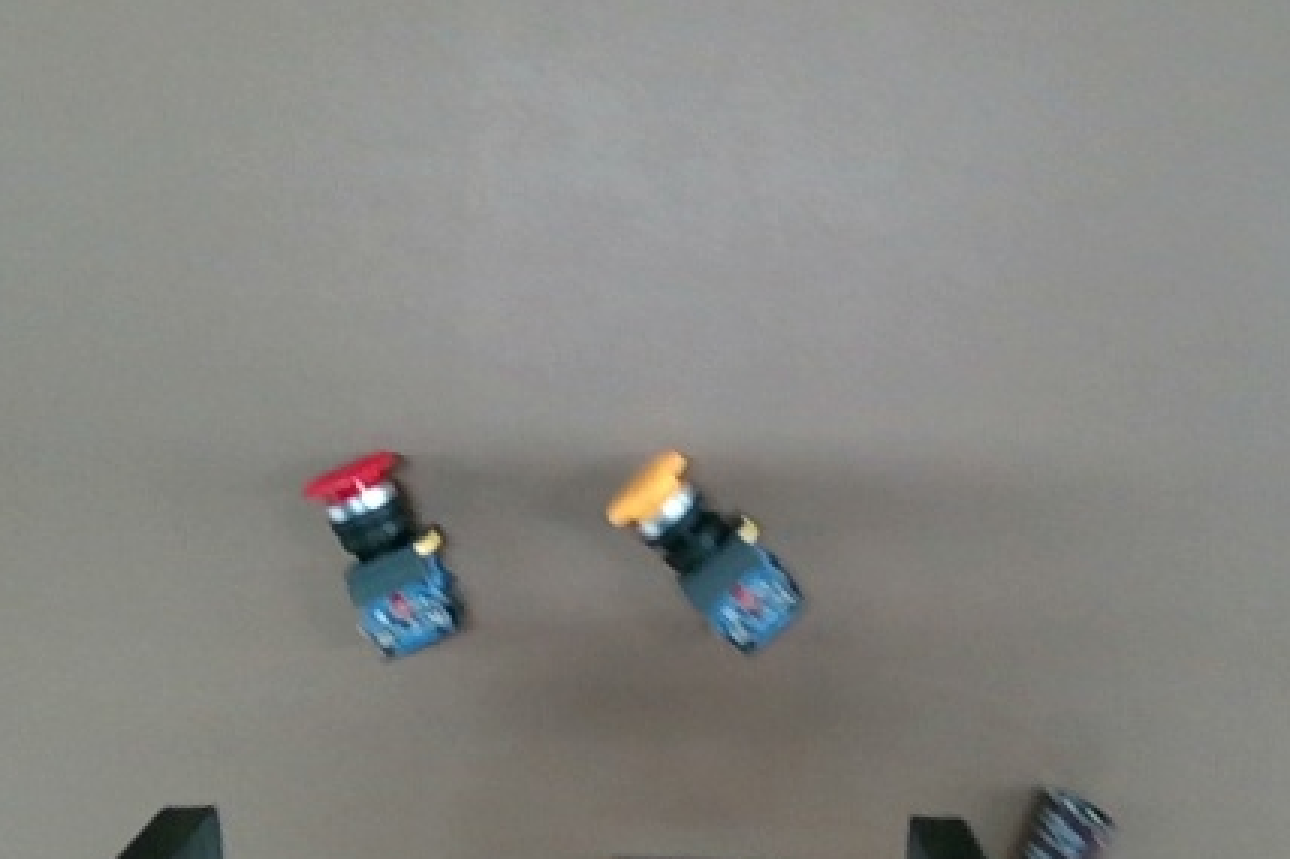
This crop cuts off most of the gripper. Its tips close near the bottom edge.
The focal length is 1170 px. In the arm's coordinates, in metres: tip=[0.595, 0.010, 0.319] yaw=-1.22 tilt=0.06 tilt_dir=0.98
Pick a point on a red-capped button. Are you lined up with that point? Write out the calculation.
Red-capped button: at (354, 477)
Spot straight below the gripper: (643, 521)
Error right in the picture: about -0.112 m
Error up in the picture: about 0.020 m
Picture right, in the arm's axes = (cos(yaw), sin(yaw)) = (cos(-1.22), sin(-1.22)) = (0.344, -0.939)
Picture up, in the arm's axes = (-sin(yaw), cos(yaw)) = (0.939, 0.344)
Move = error right * picture right + error up * picture up = -0.112 * (0.344, -0.939) + 0.020 * (0.939, 0.344) = (-0.020, 0.112) m
New position = tip + move = (0.595, 0.010) + (-0.020, 0.112) = (0.575, 0.122) m
Length of the move = sqrt((-0.020)^2 + 0.112^2) = 0.114 m
Lined up (within 0.02 m)? 0.114 >= 0.02, so no
